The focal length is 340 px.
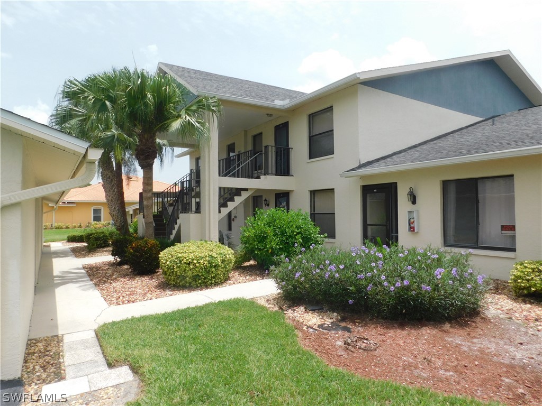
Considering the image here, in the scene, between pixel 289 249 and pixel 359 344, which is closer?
pixel 359 344

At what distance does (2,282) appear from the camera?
4000mm

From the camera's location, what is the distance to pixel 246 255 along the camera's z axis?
10.4 metres

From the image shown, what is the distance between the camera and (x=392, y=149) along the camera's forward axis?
1169 cm

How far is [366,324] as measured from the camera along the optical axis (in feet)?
17.0

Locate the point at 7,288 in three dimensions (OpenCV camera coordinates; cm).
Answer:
(-307, 100, 402)

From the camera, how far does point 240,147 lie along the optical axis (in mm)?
17281

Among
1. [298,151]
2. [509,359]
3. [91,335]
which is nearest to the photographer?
[509,359]

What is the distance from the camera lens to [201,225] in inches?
475

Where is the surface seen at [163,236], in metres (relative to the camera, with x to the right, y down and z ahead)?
(-5.12, 1.58, 16.45)

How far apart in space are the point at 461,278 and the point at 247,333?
11.5 ft

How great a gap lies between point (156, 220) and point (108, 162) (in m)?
3.51

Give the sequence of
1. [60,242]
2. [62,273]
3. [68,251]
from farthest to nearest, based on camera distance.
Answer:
[60,242], [68,251], [62,273]

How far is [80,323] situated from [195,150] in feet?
45.6

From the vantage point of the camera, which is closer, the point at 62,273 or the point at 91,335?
the point at 91,335

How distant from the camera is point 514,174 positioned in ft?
25.5

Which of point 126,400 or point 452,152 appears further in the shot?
point 452,152

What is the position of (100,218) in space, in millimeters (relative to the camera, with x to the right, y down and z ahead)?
(-17800, 1573, 35938)

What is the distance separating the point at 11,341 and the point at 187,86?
9902 millimetres

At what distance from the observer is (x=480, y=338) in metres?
4.64

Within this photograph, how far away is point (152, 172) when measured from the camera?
11.2 meters

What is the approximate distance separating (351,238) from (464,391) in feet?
25.5

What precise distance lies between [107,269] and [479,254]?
36.1ft
